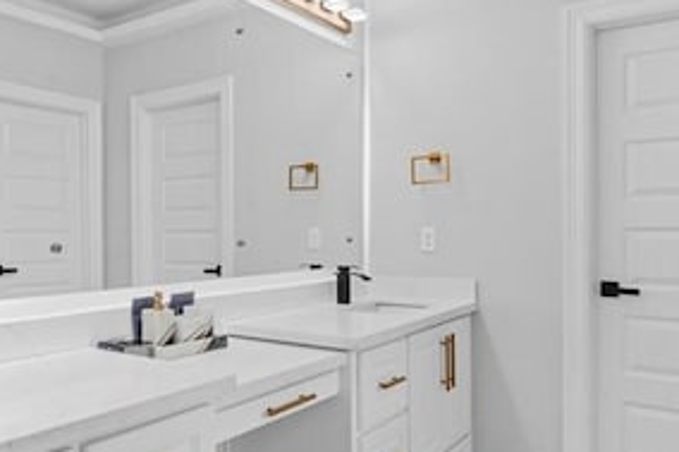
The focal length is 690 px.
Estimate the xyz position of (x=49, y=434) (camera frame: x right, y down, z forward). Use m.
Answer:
(-0.49, 0.35, 1.11)

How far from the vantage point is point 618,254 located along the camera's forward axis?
2893 mm

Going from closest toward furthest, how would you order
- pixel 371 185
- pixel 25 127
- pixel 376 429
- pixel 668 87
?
1. pixel 25 127
2. pixel 376 429
3. pixel 668 87
4. pixel 371 185

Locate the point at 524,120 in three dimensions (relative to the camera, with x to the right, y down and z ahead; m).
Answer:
(0.75, -0.43, 2.97)

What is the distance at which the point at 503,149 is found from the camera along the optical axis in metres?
3.02

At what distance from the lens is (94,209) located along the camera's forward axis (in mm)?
1977

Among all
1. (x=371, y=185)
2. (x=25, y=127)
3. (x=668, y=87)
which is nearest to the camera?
(x=25, y=127)

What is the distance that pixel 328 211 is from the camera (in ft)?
9.91

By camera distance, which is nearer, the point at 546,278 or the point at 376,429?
the point at 376,429

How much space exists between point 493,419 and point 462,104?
4.50 feet

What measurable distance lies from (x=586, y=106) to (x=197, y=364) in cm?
195

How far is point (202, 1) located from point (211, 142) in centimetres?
49

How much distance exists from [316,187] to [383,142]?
51 cm

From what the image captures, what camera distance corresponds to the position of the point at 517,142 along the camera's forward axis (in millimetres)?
2992

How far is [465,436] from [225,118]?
1.67 meters

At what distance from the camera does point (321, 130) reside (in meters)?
3.01

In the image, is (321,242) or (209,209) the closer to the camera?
(209,209)

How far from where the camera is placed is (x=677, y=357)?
2.80 meters

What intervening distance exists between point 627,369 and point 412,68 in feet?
5.11

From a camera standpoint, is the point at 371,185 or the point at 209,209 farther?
the point at 371,185

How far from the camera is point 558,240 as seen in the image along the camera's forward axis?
2.91 metres

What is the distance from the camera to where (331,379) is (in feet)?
6.88

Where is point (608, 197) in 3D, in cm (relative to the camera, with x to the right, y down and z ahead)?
(105, -11, 291)
